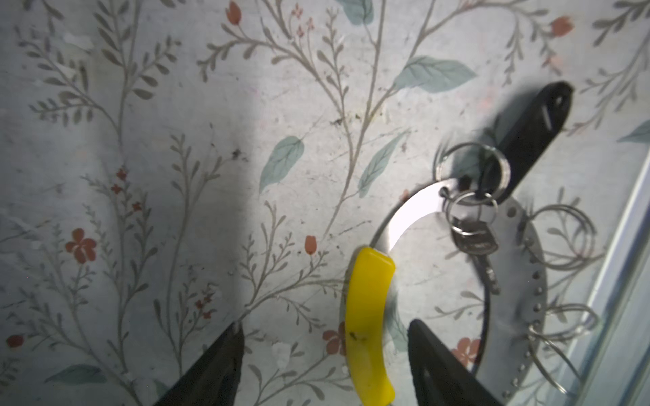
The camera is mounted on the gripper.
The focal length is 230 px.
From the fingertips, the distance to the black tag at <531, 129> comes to 109 mm.
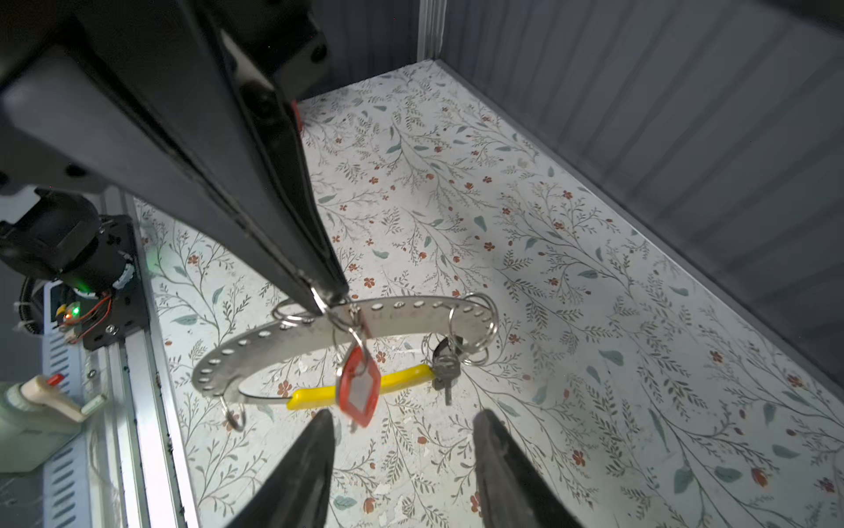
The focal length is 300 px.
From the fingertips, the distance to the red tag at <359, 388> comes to 21 mm.
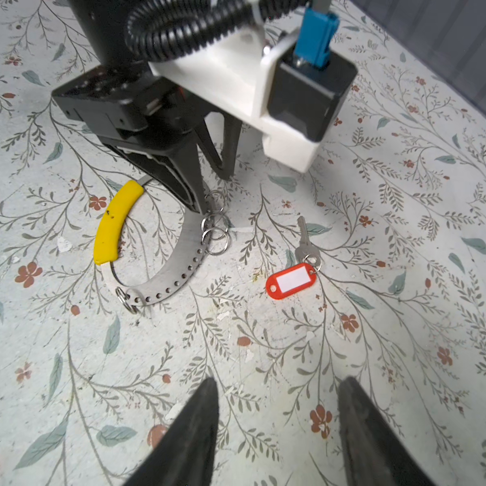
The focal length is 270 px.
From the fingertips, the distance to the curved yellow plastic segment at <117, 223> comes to 214 mm.
